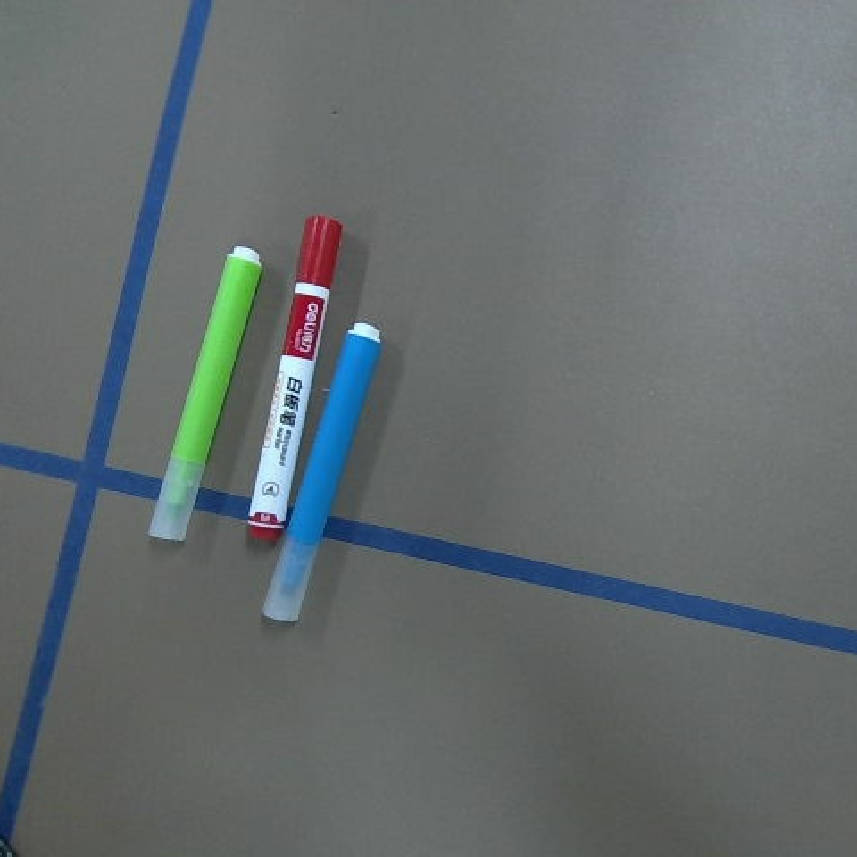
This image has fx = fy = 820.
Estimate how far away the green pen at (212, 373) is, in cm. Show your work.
Real span ≈ 13.4 cm
Edge pixels: (165, 538), (248, 248)
Span in the image = sqrt((248 - 165)^2 + (538 - 248)^2) = 302 px
Depth = focal length * real span / span in the image = 820 * 13.4 / 302 = 36.4 cm
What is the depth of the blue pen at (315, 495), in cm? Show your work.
Real span ≈ 13.3 cm
Edge pixels: (278, 618), (368, 325)
Span in the image = sqrt((368 - 278)^2 + (618 - 325)^2) = 307 px
Depth = focal length * real span / span in the image = 820 * 13.3 / 307 = 35.5 cm
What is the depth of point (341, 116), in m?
0.38
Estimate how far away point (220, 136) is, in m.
0.38
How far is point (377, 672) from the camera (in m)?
0.36
